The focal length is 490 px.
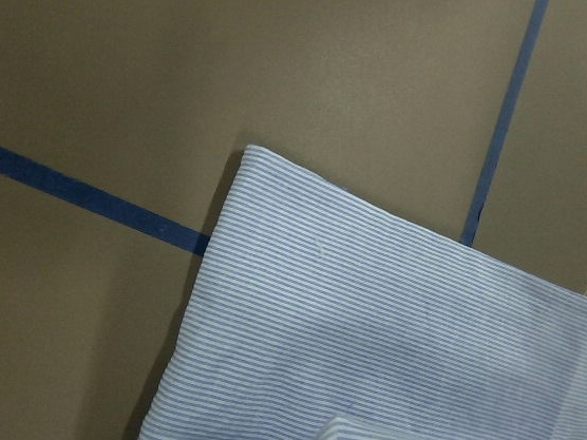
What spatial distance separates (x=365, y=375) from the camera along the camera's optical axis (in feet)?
0.819

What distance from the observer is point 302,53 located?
249 millimetres

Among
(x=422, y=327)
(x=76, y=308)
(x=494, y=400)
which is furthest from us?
(x=494, y=400)

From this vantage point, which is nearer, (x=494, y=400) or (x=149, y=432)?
(x=149, y=432)

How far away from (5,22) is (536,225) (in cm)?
30.4

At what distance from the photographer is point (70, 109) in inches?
8.08

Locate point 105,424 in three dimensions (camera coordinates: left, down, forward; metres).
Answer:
(0.081, 0.088, 0.208)

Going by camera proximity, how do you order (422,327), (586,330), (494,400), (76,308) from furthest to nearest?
(586,330) > (494,400) > (422,327) > (76,308)

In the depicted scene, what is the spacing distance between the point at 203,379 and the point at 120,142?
11.0 centimetres

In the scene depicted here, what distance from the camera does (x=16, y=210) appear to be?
19.7 centimetres

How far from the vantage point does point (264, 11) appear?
0.241m

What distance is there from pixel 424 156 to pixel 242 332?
14.2cm

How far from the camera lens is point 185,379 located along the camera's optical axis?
0.214 meters

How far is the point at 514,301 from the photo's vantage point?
0.290m

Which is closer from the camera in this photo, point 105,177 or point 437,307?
point 105,177

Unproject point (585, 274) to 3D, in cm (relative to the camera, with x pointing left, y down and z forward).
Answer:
(-19.5, 3.7, 32.9)

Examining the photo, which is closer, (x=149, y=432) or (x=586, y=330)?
(x=149, y=432)

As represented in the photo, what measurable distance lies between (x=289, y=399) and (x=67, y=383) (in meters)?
0.099

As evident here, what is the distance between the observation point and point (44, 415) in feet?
0.654

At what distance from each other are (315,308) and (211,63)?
12.6 cm

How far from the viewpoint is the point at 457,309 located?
0.273 m

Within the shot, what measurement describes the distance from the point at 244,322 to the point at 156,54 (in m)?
0.127

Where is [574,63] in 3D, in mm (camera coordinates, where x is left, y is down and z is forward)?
(-186, -103, 327)
